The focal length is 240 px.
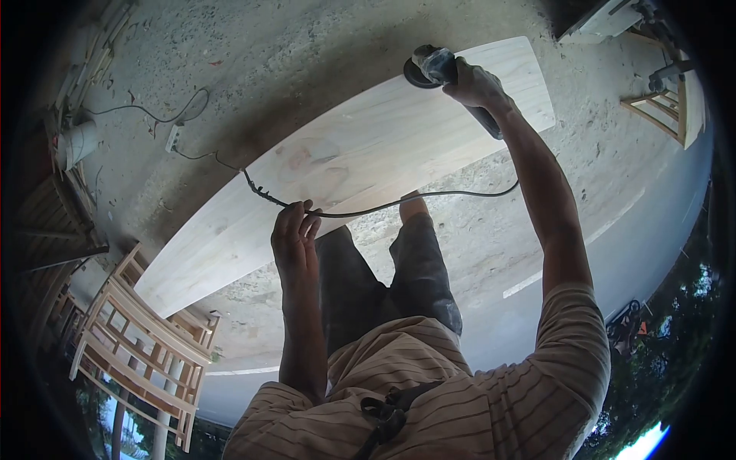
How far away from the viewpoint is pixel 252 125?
910 millimetres

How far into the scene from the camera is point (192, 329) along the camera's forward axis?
1.847 meters

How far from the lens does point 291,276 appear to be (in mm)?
348

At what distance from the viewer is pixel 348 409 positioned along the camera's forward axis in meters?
0.208

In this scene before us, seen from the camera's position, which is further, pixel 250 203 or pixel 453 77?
pixel 250 203

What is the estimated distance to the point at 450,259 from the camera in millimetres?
1455

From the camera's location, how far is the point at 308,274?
363 millimetres

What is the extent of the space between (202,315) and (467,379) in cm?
234.0

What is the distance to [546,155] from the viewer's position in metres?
0.262

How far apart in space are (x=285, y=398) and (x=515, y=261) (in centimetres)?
174.2

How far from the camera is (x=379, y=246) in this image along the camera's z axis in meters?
1.364

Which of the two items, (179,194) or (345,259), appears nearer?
(345,259)

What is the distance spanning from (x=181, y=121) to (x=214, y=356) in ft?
9.451

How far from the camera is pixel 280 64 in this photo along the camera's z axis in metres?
0.750

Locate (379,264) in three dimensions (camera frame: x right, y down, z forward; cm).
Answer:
(7.1, 23.4, 143.4)

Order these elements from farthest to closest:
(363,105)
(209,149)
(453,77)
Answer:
(209,149), (363,105), (453,77)

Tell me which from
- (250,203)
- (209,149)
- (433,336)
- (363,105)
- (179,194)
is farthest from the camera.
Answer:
(179,194)

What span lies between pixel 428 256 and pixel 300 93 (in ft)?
2.710

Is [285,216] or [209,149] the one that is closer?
[285,216]

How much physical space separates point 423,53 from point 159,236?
1.895m

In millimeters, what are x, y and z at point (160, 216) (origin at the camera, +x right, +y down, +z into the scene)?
(-1378, -66, 1101)

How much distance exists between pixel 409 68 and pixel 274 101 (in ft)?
2.201

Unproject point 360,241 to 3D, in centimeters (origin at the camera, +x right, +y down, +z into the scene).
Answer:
(-3.9, 8.6, 131.1)
